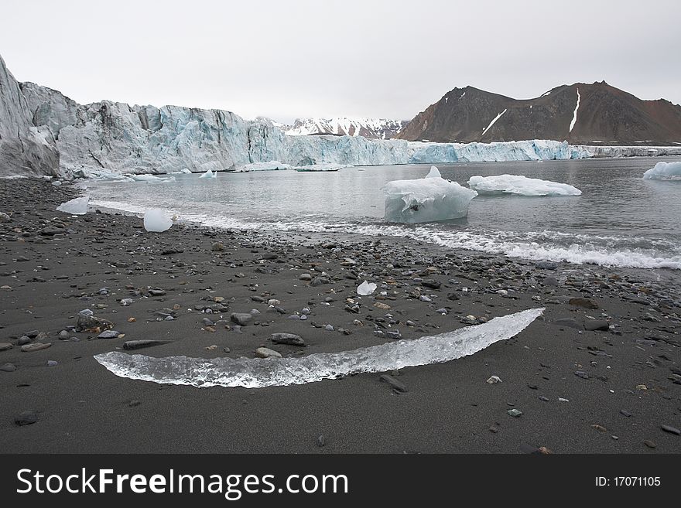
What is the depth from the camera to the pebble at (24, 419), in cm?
181.8
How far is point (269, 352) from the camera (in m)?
2.695
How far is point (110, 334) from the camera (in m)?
2.881
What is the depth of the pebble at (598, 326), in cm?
353.7
